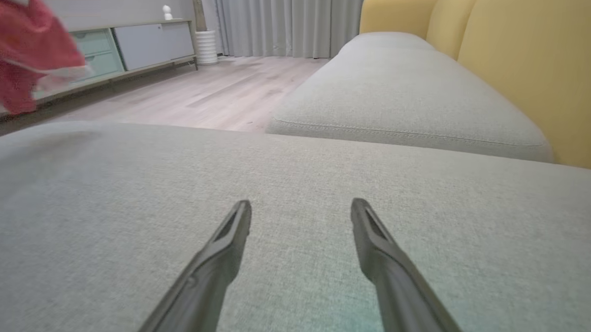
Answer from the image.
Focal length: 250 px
Operator: What's the camera depth reading for point 181,317? I need it in inches.
Robot: 2.3
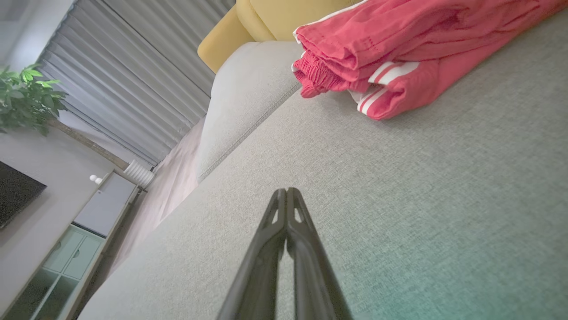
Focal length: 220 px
Operator: What's the camera depth reading for point 81,54? I need it in inches.
Robot: 112.3
